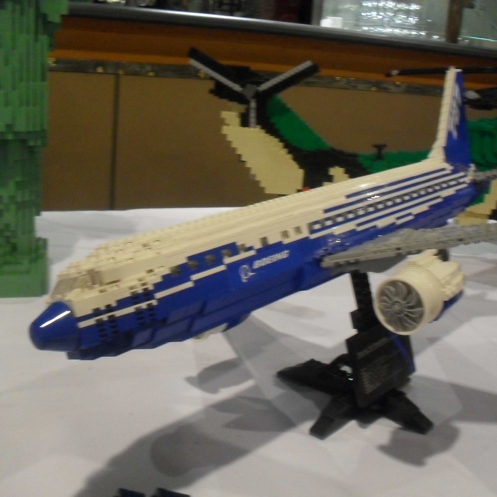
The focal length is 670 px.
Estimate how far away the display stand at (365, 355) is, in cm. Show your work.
Opposite edges: (352, 284), (432, 425)
Real size ≈ 15.5 cm
Apparent size = sqrt((432 - 352)^2 + (425 - 284)^2) = 162 px
Distance = focal length * real size / apparent size = 670 * 15.5 / 162 = 64.1 cm
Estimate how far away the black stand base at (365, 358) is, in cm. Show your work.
Opposite edges: (352, 284), (433, 425)
Real size ≈ 15.5 cm
Apparent size = sqrt((433 - 352)^2 + (425 - 284)^2) = 163 px
Distance = focal length * real size / apparent size = 670 * 15.5 / 163 = 63.7 cm
